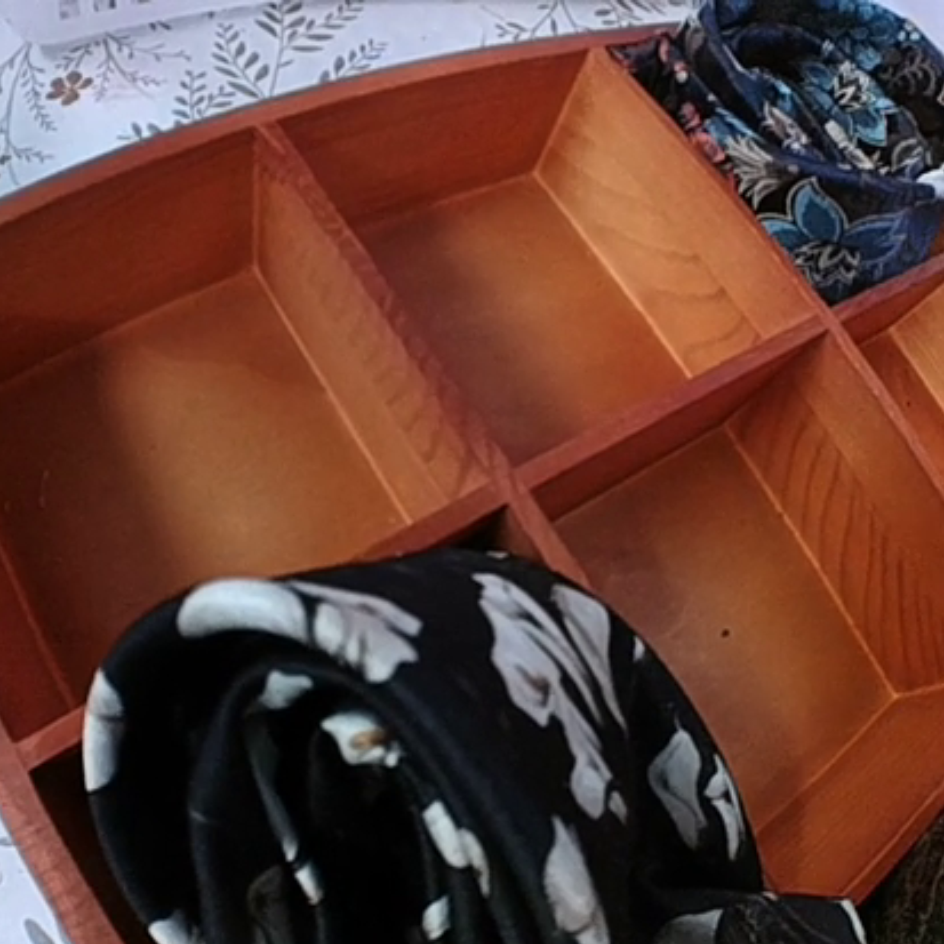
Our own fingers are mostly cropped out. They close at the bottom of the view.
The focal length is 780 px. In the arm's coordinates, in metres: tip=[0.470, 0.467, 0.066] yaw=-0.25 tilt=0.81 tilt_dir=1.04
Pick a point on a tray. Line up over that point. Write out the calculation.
Tray: pixel (259, 344)
Where the gripper would land: (514, 942)
Offset right in the image ≈ -0.043 m
Offset up in the image ≈ 0.114 m
Image right, in the arm's axes = (cos(yaw), sin(yaw)) = (cos(-0.25), sin(-0.25)) = (0.969, -0.247)
Image up, in the arm's axes = (-sin(yaw), cos(yaw)) = (0.247, 0.969)
Move = offset right × image right + offset up × image up = -0.043 × (0.969, -0.247) + 0.114 × (0.247, 0.969) = (-0.014, 0.121) m
Target = tip + move = (0.470, 0.467) + (-0.014, 0.121) = (0.456, 0.588) m
Length of the move = √((-0.014)² + 0.121²) = 0.122 m
Lined up already (within 0.02 m)? 0.122 ≥ 0.02, so no
